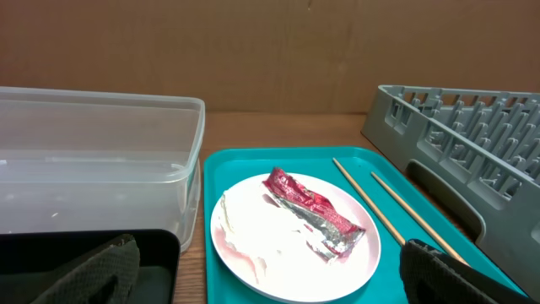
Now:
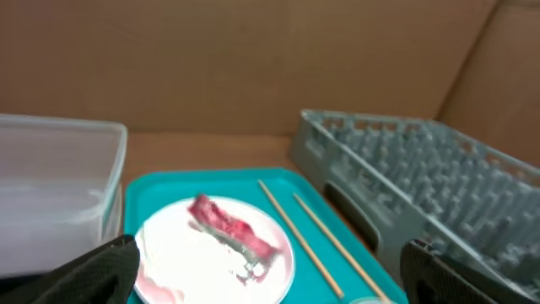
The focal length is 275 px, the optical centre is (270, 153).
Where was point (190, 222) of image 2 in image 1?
[265, 195]
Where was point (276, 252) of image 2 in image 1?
[358, 230]
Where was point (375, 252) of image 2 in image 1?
[475, 239]
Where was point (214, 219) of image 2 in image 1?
[291, 192]
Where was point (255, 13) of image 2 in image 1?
out of view
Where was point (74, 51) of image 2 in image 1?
[156, 36]
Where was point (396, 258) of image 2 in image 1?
[507, 247]
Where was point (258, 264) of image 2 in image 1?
[339, 241]
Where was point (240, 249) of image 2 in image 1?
[318, 225]
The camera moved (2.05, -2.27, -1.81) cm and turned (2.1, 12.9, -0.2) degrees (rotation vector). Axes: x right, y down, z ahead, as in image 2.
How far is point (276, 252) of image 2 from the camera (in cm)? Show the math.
Same point in image 1: (358, 230)
Lens distortion: small
Without the rotation = (358, 230) rotated by (-2.1, -12.9, 0.2) degrees = (294, 238)
Shift in x = 294 − 276 = 18 px
Pixels from centre = 294 − 270 = 24 px
Depth = (focal length × move right − pixels from centre × move ahead) / shift = (275 × 2.05 − 24 × (-1.81)) / 18 = (563.75 − (-43.44)) / 18 = 607.19 / 18 = 33.7 cm
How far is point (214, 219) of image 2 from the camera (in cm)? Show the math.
Same point in image 1: (291, 192)
Lens distortion: small
Without the rotation = (291, 192) rotated by (-2.1, -12.9, 0.2) degrees = (229, 203)
Shift in y = 203 − 219 = -16 px
Pixels from centre = 203 − 153 = 50 px
Depth = (focal length × move down − pixels from centre × move ahead) / shift = (275 × (-2.27) − 50 × (-1.81)) / (-16) = (-624.25 − (-90.5)) / (-16) = -533.75 / (-16) = 33.4 cm
